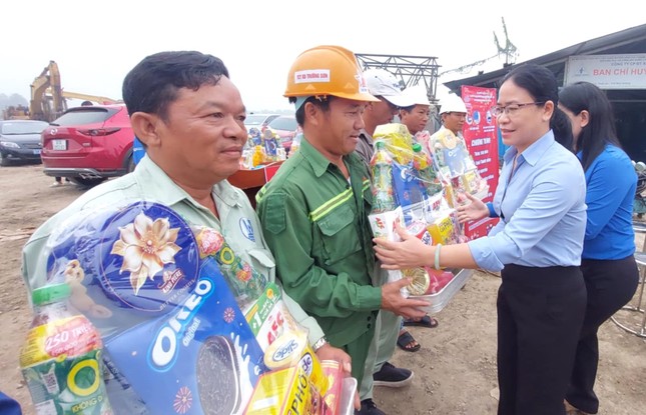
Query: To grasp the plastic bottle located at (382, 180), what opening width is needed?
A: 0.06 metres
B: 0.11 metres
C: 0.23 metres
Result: A
